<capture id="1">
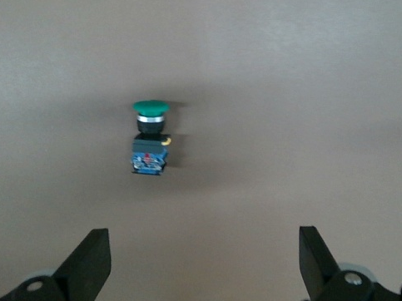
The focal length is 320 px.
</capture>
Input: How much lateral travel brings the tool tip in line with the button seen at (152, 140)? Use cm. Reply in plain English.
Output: Roughly 6.7 centimeters to the left for the button seen at (152, 140).
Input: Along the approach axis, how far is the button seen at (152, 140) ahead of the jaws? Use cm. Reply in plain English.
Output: 18.6 centimeters ahead.
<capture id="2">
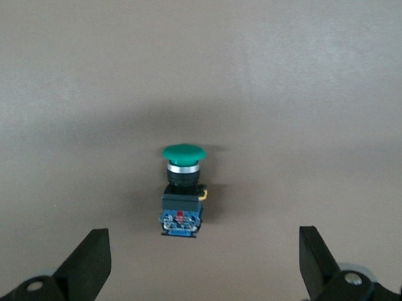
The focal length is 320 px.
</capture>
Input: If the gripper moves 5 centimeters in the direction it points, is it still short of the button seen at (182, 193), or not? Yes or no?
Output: Yes
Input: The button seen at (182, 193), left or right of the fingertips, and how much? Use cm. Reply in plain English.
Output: 2.6 centimeters to the left, more or less.
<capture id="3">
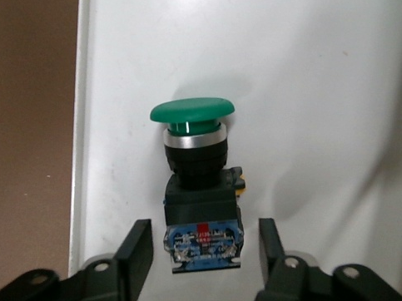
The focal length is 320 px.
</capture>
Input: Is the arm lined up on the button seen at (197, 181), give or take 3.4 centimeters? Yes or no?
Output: Yes
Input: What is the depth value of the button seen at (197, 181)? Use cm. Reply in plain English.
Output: I'd estimate 17.7 centimeters.
